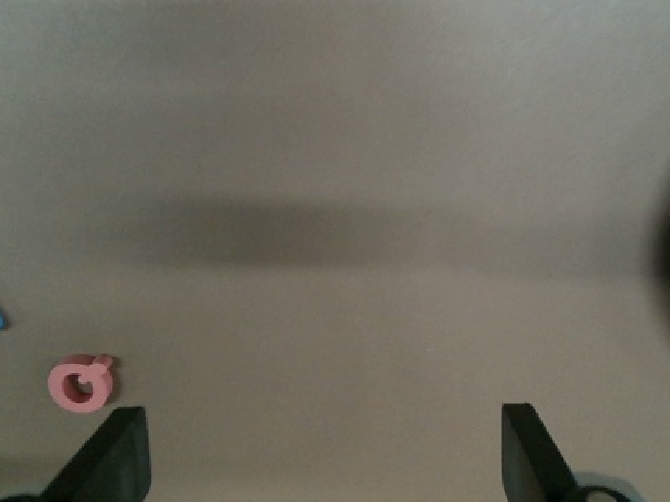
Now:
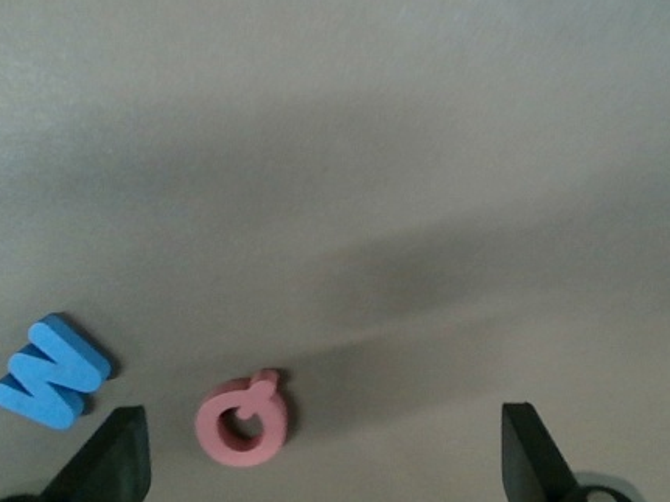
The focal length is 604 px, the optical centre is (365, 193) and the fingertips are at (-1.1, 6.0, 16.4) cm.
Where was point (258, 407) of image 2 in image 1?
[92, 378]
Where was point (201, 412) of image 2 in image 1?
[54, 370]
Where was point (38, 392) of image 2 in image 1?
out of view
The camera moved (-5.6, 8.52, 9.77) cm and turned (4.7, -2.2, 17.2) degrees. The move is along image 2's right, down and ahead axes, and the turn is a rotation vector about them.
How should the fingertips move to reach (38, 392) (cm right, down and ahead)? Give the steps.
Same point in image 1: out of view, so can't triangulate
Depth ≈ 21.8 cm
Right of the camera ≈ -12.0 cm
Down from the camera ≈ 7.3 cm
From the fingertips = (right, down, depth) - fingertips = (-12.0, 7.3, 21.8) - (-1.1, 6.0, 16.4) = (-10.9, 1.3, 5.4) cm
If I closed now, would that point be between the fingertips? no
